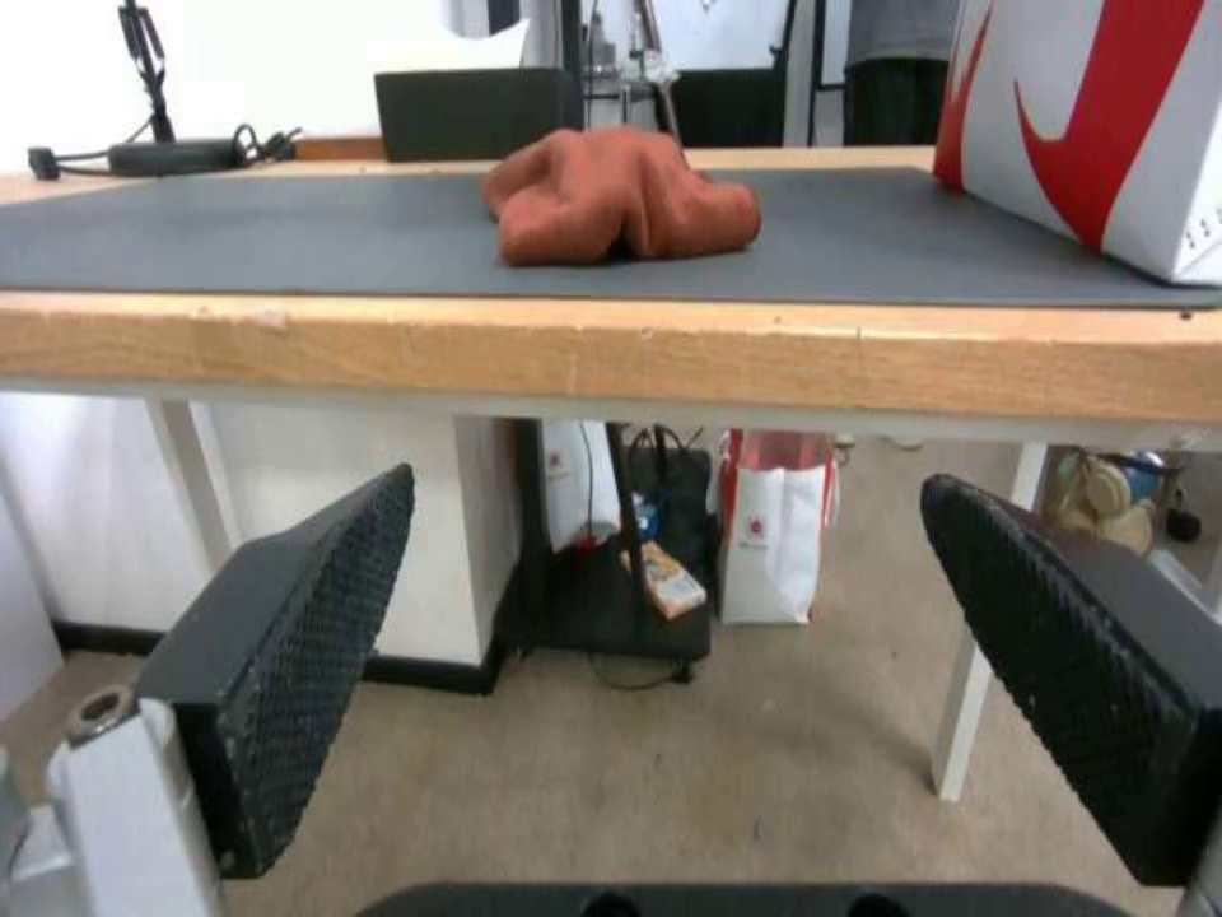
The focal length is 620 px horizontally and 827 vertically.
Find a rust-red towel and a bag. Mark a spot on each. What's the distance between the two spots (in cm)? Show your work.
Rust-red towel: at (574, 195), depth ≈ 28.3 cm
Bag: at (778, 475), depth ≈ 119.8 cm
Offset in the image plane ≈ 35.9 cm
Depth offset = 119.8 - 28.3 = 91.5 cm
Total distance = √(offset in the image plane² + depth offset²) = √(35.9² + 91.5²) = 98.3 cm
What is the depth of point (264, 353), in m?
0.25
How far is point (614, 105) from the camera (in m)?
1.79
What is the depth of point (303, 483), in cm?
109.3
